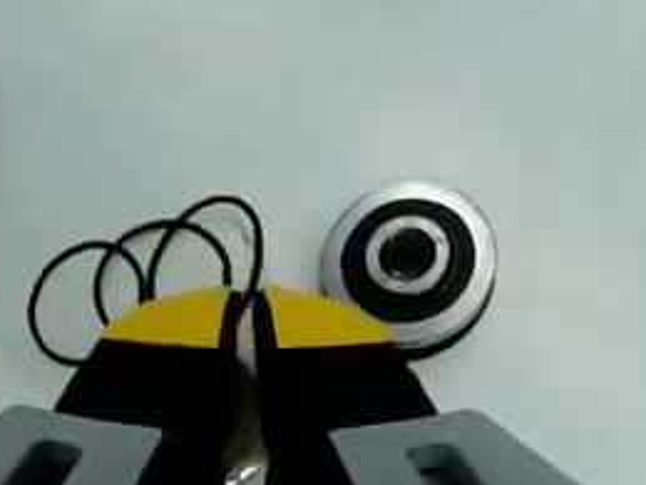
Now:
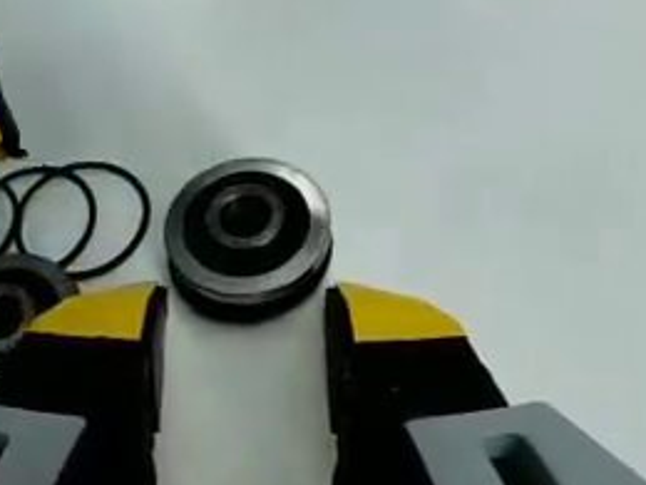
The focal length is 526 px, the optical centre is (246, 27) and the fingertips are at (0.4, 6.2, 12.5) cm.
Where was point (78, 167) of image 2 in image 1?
[194, 212]
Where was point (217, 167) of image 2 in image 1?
[365, 198]
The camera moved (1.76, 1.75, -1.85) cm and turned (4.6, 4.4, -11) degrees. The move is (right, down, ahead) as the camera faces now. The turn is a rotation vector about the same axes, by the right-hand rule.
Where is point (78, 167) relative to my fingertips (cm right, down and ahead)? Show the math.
Match in image 1: (194, 212)
Lens distortion: significant, but it mostly cancels in the depth
With the camera's turn undone = (194, 212) rotated by (-4.6, -4.4, 11) degrees = (110, 245)
Shift in y = 245 - 167 = 78 px
Pixels from centre = 245 - 27 = 218 px
Depth = (focal length · move down - pixels from centre · move ahead) / shift = (526 · 1.75 - 218 · (-1.85)) / 78 = (920.5 - (-403.3)) / 78 = 1323.8 / 78 = 17.0 cm
Right of the camera ≈ -5.8 cm
Down from the camera ≈ 4.8 cm
From the fingertips = (right, down, depth) - fingertips = (-5.8, 4.8, 17.0) - (0.4, 6.2, 12.5) = (-6.2, -1.4, 4.5) cm
If I closed now, would that point be between the fingertips? no
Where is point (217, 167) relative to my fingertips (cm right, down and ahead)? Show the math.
Match in image 1: (365, 198)
Lens distortion: small
With the camera's turn undone = (365, 198) rotated by (-4.6, -4.4, 11) degrees = (287, 260)
Shift in y = 260 - 167 = 93 px
Pixels from centre = 260 - 27 = 233 px
Depth = (focal length · move down - pixels from centre · move ahead) / shift = (526 · 1.75 - 233 · (-1.85)) / 93 = (920.5 - (-431.05)) / 93 = 1351.55 / 93 = 14.5 cm
Right of the camera = (x - centre x) · depth / focal length = (217 - 246) · 14.5 / 526 = -0.8 cm
Down from the camera = (y - centre y) · depth / focal length = (167 - 27) · 14.5 / 526 = 3.9 cm
From the fingertips = (right, down, depth) - fingertips = (-0.8, 3.9, 14.5) - (0.4, 6.2, 12.5) = (-1.2, -2.3, 2.0) cm
If I closed now, would that point be between the fingertips? no
